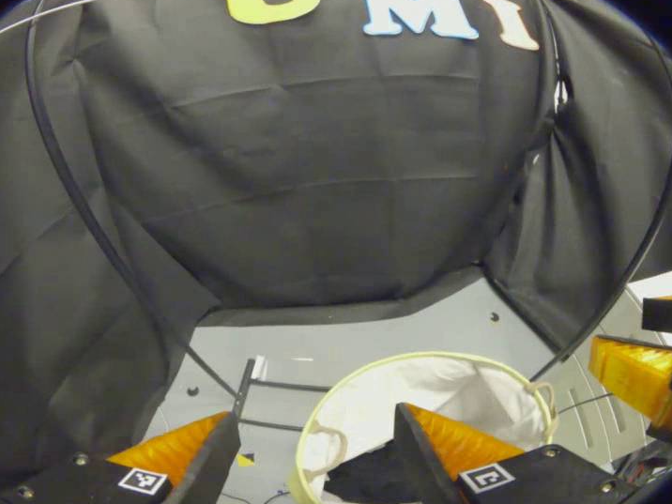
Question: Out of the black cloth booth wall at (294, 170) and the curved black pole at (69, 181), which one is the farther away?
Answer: the black cloth booth wall

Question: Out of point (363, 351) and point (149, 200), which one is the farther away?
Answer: point (363, 351)

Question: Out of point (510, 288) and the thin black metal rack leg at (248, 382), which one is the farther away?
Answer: point (510, 288)

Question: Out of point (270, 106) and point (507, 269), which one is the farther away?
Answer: point (507, 269)

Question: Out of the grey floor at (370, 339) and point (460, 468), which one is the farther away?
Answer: the grey floor at (370, 339)

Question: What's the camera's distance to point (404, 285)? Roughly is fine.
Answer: ~114 centimeters

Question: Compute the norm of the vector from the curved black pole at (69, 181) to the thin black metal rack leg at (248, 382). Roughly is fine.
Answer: ~91 centimeters

